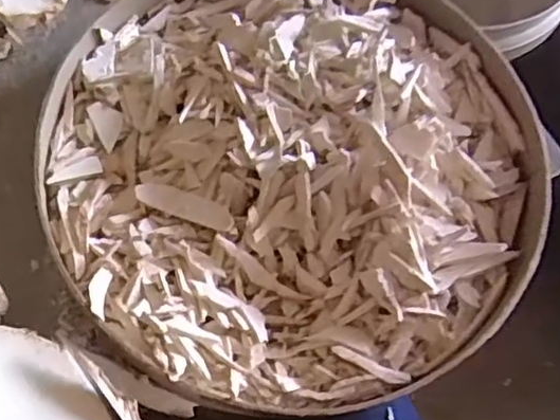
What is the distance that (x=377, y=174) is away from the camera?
39.4 centimetres

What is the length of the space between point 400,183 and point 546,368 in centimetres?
63.9

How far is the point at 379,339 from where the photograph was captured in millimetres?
392

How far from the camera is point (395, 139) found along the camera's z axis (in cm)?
41.2

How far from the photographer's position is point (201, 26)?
459 mm

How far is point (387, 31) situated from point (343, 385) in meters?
0.23

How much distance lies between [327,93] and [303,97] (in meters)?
0.01

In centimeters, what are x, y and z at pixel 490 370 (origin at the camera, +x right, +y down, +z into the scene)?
(27.7, 21.8, 91.0)

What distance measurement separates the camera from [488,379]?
0.91 meters

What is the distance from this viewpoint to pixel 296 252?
0.40 meters

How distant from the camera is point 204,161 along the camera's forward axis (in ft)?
1.32

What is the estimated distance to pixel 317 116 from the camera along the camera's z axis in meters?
0.42

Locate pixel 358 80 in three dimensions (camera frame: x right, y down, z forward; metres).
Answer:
(0.045, -0.076, 0.419)

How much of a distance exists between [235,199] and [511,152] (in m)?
0.18

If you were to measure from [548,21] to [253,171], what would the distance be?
0.54 metres

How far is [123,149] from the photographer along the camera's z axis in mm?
422

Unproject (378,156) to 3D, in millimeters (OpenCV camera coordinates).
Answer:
(54, -30, 395)
